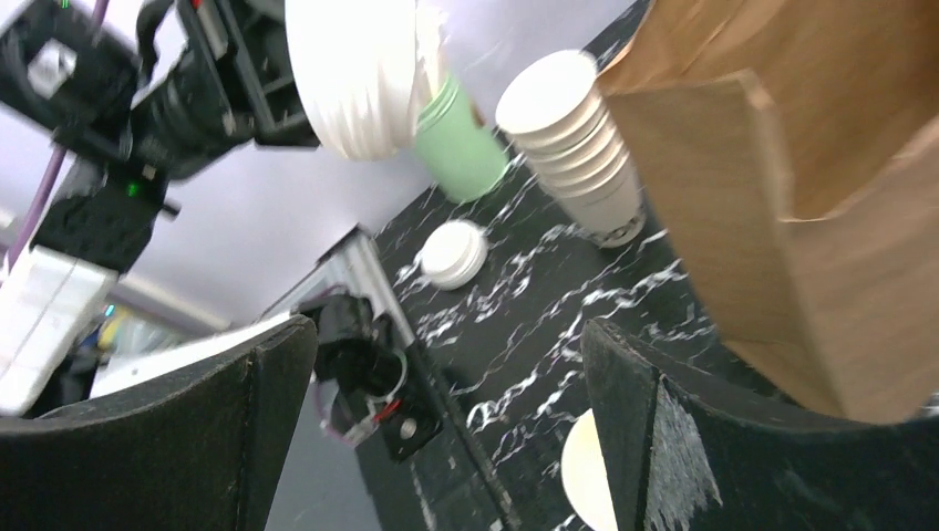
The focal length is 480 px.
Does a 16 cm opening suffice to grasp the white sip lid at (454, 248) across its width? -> Yes
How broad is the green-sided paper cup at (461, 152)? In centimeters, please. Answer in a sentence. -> The green-sided paper cup at (461, 152) has a width of 8.7 cm.
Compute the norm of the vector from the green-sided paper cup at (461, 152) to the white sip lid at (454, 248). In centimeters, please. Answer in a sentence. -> The segment joining the green-sided paper cup at (461, 152) and the white sip lid at (454, 248) has a length of 12.8 cm.
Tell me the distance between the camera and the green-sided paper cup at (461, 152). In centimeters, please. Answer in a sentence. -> Looking through the camera, the green-sided paper cup at (461, 152) is about 62.7 cm away.
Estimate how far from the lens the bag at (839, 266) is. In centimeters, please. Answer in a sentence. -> From the lens, the bag at (839, 266) is about 15.1 cm away.
